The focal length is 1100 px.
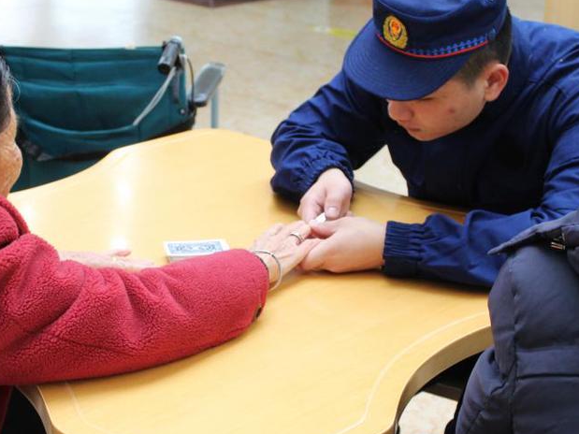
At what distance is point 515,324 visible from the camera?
1227mm

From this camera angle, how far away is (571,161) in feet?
6.18

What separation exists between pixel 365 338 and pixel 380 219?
485 millimetres

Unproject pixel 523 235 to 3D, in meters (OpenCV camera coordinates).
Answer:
(0.27, 0.02, 1.27)

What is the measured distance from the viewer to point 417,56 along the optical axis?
1797 mm

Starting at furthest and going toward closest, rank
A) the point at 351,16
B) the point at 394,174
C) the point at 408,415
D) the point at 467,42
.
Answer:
the point at 351,16, the point at 394,174, the point at 408,415, the point at 467,42

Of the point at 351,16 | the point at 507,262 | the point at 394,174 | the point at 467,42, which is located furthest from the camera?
the point at 351,16

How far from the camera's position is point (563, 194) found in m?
1.84

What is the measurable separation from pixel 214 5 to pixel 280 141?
5.48 m

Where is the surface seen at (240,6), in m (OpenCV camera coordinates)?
(-0.33, -1.43, 7.53)

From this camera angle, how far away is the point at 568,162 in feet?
6.19

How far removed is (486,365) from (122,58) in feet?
6.18

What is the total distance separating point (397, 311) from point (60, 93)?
59.1 inches

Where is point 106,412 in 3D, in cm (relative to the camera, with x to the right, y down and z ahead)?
(-23, 25, 139)

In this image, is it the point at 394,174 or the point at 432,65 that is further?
the point at 394,174

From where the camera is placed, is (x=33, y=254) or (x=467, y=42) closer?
(x=33, y=254)

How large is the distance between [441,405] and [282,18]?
473 cm

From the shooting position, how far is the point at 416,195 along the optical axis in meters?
2.24

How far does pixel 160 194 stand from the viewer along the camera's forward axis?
2118 millimetres

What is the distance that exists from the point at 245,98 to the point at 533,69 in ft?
11.6

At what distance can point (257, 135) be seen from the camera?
15.9 ft

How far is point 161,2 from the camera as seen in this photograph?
750 cm

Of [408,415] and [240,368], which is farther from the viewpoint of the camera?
[408,415]
